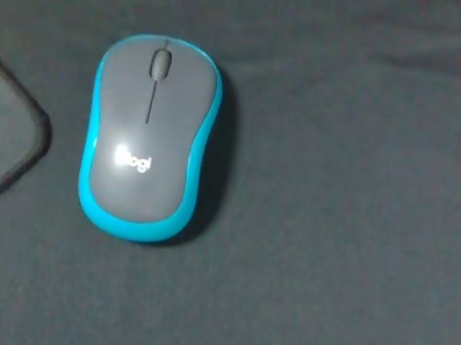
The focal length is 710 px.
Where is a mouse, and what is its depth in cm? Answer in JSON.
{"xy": [150, 137], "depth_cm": 30.7}
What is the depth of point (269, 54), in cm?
34.7
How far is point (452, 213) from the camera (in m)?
0.342
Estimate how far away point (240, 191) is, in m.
0.343
